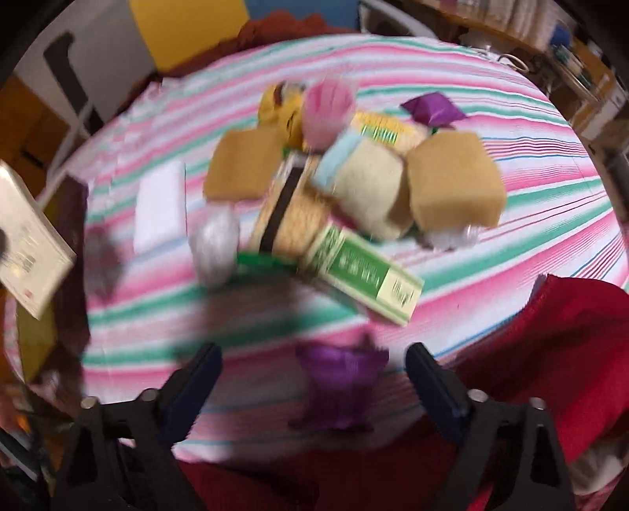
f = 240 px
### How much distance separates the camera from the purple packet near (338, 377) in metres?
0.14 meters or so.

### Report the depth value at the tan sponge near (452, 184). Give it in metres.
It's about 0.11 meters away.

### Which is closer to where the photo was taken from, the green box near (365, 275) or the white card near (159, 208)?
Should be the green box.

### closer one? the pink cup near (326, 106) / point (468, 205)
Point (468, 205) is closer to the camera.

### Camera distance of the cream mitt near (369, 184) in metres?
That's 0.14 meters.

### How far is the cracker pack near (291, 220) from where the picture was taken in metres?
0.17 meters.

